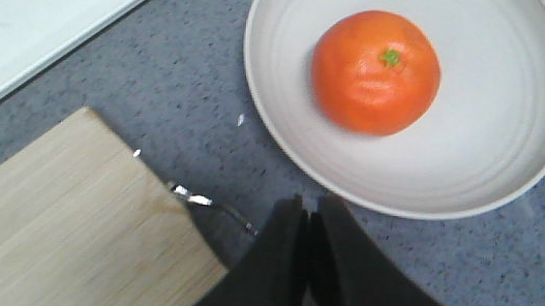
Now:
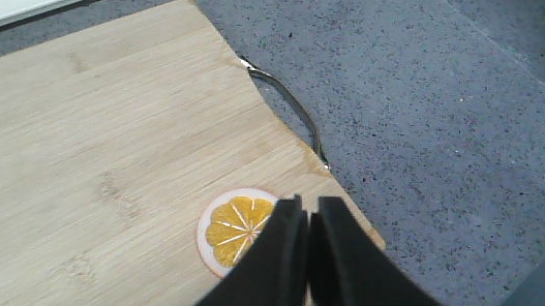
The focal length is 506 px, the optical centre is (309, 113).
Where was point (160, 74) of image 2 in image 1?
[66, 255]
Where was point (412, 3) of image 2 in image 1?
hidden
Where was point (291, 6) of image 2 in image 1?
[234, 70]
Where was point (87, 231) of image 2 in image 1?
out of view
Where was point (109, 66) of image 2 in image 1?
out of view
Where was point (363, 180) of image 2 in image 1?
out of view
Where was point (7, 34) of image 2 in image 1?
out of view
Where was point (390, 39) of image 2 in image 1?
hidden
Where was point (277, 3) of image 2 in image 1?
[215, 69]
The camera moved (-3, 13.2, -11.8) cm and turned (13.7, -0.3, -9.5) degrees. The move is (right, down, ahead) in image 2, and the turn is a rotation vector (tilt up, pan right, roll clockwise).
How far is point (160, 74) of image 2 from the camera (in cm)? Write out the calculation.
In image 1: (66, 255)
Lens distortion: small
With the camera's turn undone = (66, 255) rotated by (-13.7, 0.3, 9.5) degrees = (14, 348)
Disparity in y = 348 − 74 = 274 px
Pixels from centre = 348 − 113 = 235 px
Depth = (focal length × move down − pixels from centre × move ahead) ÷ disparity = (506 × 13.2 − 235 × (-11.8)) ÷ 274 = (6679.2 − (-2773)) ÷ 274 = 9452.2 ÷ 274 = 34.5 cm
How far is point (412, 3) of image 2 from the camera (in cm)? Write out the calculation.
In image 1: hidden, so can't triangulate
Depth ≈ 46.1 cm
